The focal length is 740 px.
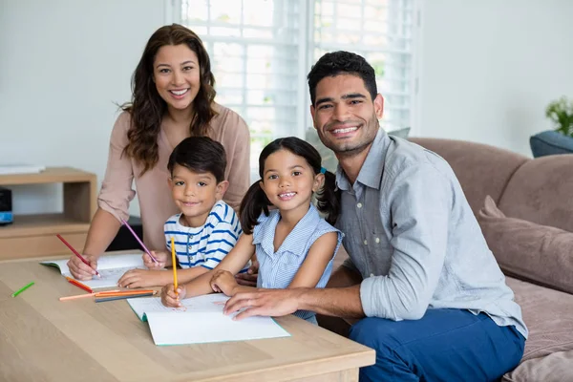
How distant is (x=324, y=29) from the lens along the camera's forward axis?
443 centimetres

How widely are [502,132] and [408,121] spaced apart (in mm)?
872

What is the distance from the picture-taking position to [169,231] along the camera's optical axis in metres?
2.07

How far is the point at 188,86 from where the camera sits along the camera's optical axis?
2.24 metres

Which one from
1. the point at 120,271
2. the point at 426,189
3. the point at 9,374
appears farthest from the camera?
the point at 120,271

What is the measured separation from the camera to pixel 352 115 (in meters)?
1.75

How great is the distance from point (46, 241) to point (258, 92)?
1.51 metres

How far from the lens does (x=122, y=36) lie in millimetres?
3863

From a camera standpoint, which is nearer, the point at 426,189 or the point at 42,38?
the point at 426,189

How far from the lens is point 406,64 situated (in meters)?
4.82

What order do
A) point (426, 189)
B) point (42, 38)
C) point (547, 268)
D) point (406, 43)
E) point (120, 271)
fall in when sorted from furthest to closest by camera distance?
point (406, 43)
point (42, 38)
point (547, 268)
point (120, 271)
point (426, 189)

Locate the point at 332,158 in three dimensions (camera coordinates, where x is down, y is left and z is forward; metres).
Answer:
(-0.15, -0.20, 3.26)

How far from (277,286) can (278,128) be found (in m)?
2.61

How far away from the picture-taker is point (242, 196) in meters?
2.32

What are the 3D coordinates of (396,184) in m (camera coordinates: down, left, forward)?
(-0.01, -0.25, 1.64)

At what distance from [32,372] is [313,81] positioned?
96cm

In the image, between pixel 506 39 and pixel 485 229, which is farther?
pixel 506 39

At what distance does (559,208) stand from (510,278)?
0.31 metres

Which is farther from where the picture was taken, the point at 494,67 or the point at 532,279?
the point at 494,67

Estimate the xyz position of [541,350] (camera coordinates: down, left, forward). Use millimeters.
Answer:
(397, -636, 1843)

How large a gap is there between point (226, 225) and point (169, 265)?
0.22m

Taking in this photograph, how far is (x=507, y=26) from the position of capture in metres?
5.25

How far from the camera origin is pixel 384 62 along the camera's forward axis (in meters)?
4.75
